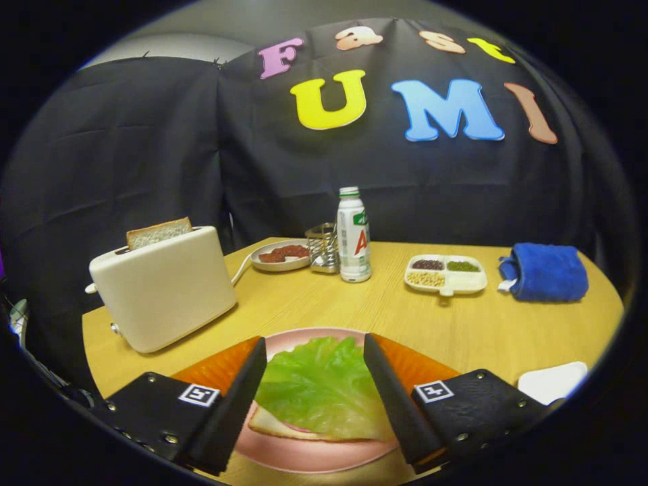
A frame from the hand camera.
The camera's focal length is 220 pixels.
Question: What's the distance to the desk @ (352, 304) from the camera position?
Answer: It's about 13.4 inches away.

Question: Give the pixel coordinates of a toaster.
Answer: (165, 287)

